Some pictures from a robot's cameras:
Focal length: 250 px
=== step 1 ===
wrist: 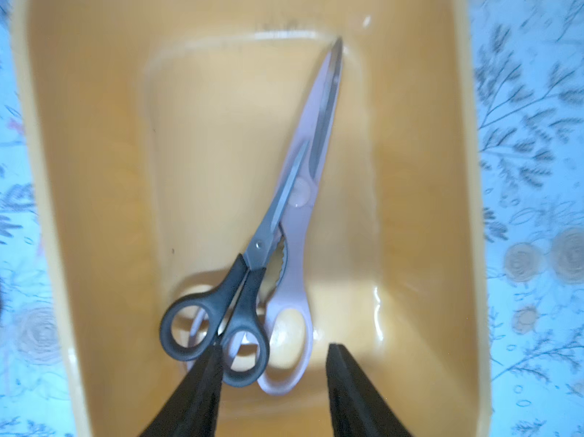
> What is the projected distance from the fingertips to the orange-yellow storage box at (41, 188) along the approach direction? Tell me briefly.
1.6 cm in the pointing direction.
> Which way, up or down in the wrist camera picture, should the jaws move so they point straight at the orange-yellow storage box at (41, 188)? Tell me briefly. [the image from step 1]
In the picture, up.
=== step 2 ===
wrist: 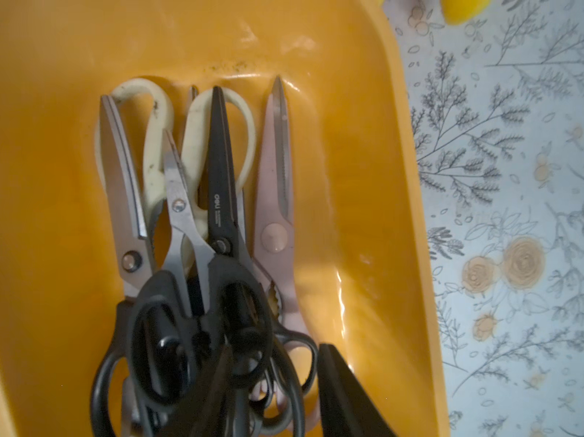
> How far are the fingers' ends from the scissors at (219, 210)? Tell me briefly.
The gap is 6.5 cm.
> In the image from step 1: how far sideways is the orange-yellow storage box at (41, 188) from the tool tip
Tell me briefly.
For the orange-yellow storage box at (41, 188): 8.1 cm left.
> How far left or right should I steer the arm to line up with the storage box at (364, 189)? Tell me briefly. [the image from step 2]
Approximately 4.5 cm right.
